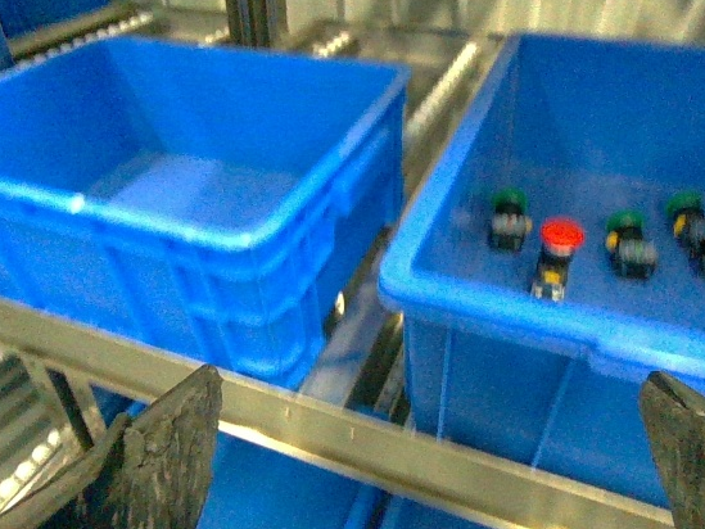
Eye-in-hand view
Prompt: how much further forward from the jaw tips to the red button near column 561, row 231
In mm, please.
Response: 365

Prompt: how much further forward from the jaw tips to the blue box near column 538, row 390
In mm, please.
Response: 146

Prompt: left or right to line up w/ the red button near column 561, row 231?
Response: right

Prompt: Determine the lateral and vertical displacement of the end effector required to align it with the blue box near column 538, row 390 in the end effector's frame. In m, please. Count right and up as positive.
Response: 0.084, -0.141

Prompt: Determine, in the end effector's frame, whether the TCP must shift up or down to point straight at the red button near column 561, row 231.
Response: down

